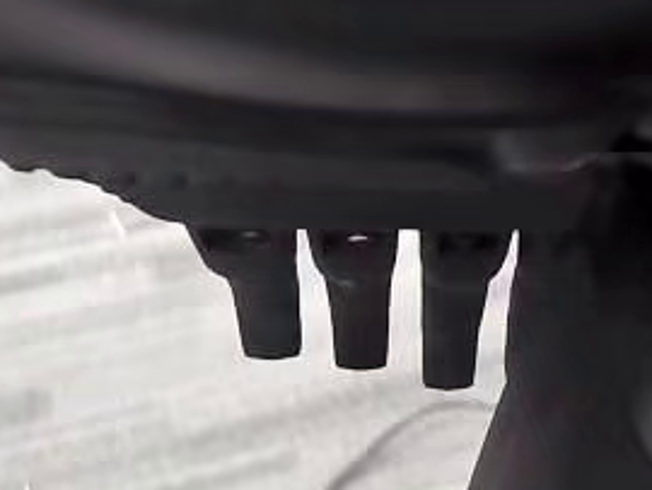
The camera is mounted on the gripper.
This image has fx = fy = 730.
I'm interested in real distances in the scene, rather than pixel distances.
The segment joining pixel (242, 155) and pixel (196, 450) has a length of 622 millimeters.
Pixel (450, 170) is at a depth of 65 millimeters.
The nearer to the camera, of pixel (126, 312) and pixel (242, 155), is pixel (242, 155).
